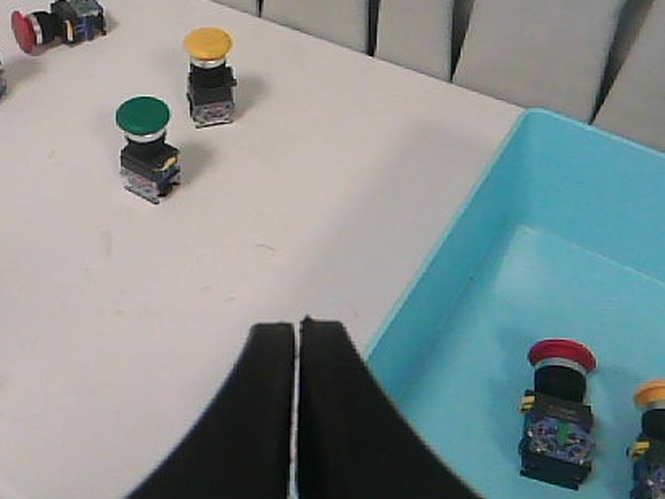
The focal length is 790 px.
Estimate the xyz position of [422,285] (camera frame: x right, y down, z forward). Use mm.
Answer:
(49, 20, 442)

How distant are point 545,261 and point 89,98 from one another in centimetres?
39.8

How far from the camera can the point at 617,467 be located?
0.487 meters

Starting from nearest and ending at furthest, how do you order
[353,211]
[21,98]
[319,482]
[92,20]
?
[319,482] → [353,211] → [21,98] → [92,20]

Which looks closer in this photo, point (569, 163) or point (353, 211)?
point (569, 163)

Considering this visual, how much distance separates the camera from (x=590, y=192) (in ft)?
1.837

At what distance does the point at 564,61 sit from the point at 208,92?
290 mm

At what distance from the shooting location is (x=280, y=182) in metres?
0.624

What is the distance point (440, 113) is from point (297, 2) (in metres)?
0.177

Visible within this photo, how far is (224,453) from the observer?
79mm

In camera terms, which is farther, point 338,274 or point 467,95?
point 467,95

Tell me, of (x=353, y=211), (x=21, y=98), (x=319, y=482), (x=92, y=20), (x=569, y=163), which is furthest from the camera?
(x=92, y=20)

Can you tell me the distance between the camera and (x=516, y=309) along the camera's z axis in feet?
1.807

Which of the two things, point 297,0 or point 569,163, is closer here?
point 569,163

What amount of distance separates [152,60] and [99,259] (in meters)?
0.235

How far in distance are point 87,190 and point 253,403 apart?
1.794ft

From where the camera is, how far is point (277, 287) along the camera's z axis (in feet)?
1.829

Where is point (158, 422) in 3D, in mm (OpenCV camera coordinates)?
(-106, 105, 487)

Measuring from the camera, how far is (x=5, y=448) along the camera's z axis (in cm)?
46.9

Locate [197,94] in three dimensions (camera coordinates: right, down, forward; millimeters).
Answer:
(-110, -126, 634)

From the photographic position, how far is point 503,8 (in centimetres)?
63.0

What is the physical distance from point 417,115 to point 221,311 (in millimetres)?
263

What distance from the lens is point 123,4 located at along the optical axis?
76.6cm
